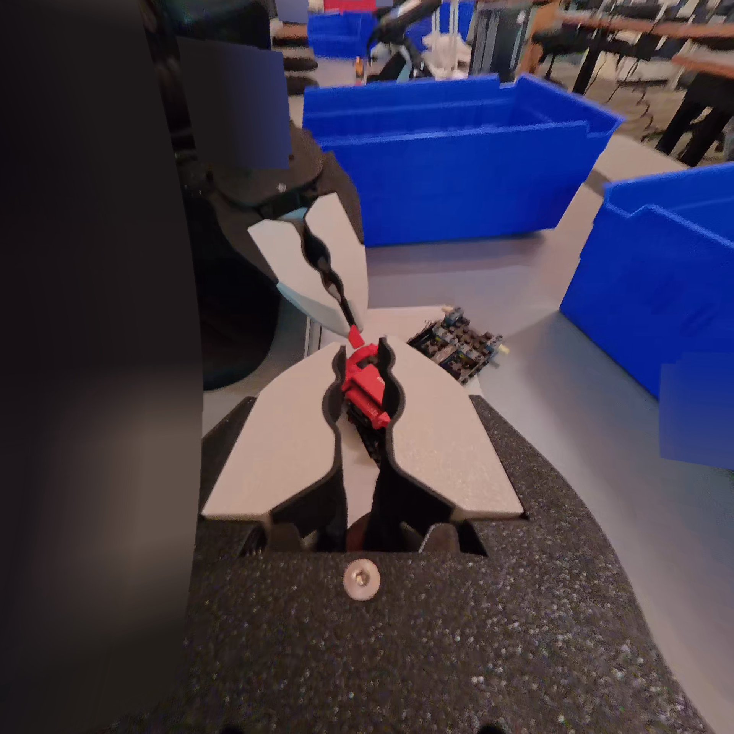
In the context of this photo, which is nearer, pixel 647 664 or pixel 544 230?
pixel 647 664

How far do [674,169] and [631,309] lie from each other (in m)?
0.480

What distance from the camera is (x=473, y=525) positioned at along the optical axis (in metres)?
0.061

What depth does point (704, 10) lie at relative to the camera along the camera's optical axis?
140.9 centimetres

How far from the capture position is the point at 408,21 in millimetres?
565

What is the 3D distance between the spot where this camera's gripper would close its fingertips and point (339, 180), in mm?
131

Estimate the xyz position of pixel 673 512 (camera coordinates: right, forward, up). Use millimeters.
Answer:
(172, 173, -82)

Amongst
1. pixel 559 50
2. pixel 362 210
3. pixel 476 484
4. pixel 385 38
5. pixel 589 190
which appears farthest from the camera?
pixel 559 50

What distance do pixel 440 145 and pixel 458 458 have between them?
0.924 ft

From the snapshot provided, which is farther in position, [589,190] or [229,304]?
[589,190]

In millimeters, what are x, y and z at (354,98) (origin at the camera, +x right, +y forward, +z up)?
(-15, 385, 336)

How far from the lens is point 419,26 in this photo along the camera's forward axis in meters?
1.116

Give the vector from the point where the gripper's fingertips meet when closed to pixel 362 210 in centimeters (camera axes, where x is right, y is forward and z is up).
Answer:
(-0.3, 15.9, 14.4)

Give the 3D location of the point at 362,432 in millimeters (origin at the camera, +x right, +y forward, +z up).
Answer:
(-3, 195, -42)

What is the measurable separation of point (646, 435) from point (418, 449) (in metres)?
0.213

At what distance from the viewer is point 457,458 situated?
0.243ft

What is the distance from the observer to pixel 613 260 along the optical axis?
21.3 centimetres

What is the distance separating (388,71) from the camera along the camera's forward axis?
0.615m

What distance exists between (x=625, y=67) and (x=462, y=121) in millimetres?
5148

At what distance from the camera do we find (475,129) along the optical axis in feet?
1.386

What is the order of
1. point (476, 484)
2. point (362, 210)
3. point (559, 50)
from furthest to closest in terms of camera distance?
1. point (559, 50)
2. point (362, 210)
3. point (476, 484)

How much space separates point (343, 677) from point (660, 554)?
0.205 metres

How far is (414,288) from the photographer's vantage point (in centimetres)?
29.9

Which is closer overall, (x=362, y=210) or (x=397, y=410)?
(x=397, y=410)

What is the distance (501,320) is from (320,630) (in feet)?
0.886

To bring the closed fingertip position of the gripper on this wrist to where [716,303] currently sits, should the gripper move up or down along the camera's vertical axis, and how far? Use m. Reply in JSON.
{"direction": "up", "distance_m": 0.024}

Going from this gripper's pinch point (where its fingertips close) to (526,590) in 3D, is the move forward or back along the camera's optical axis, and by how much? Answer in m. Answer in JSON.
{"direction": "back", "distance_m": 0.096}
